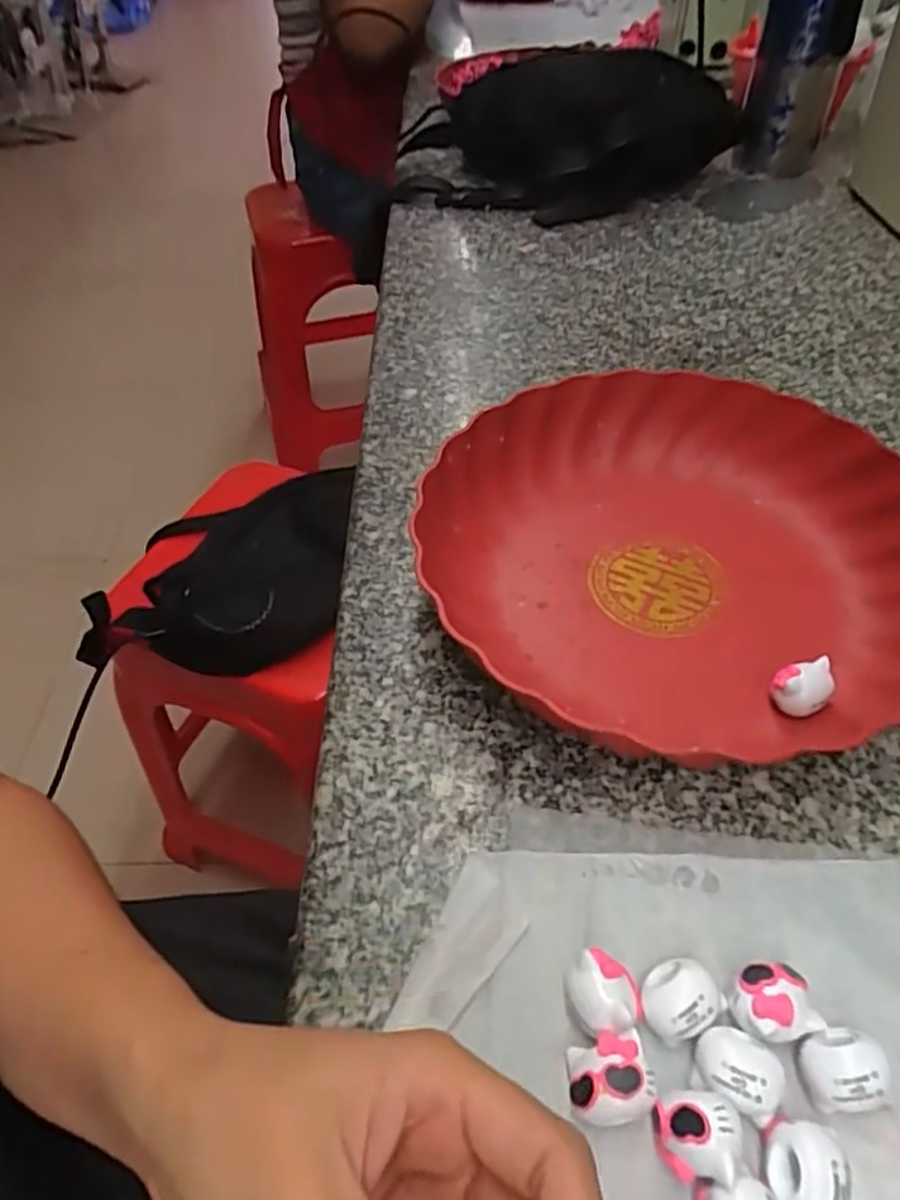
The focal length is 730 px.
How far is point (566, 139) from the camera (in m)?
0.60
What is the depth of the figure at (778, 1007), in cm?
23.4
